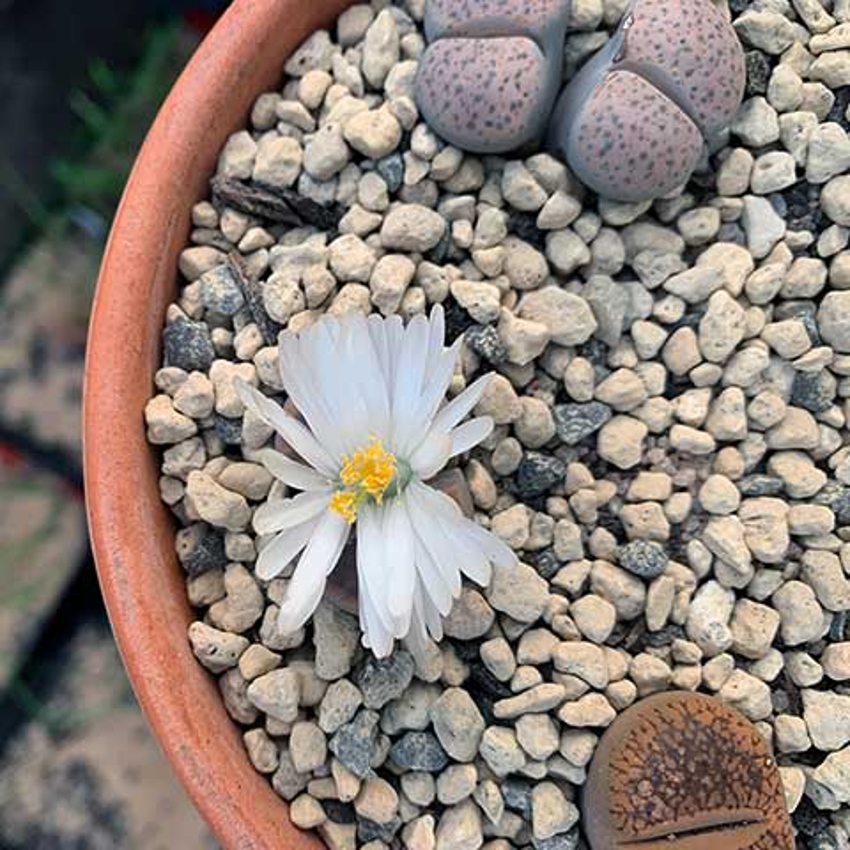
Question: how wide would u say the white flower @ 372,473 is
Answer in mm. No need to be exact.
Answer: 34 millimeters.

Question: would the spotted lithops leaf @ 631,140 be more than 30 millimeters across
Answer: Nope.

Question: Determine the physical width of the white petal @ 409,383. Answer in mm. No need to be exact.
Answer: 3 millimeters.

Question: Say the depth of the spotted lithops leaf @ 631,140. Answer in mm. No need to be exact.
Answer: 203 millimeters.

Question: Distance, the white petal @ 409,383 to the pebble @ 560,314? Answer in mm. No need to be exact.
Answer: 28 millimeters.

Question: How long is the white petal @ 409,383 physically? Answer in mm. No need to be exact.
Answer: 14 millimeters.

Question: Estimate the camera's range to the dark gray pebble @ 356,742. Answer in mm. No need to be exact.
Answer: 199 millimeters.

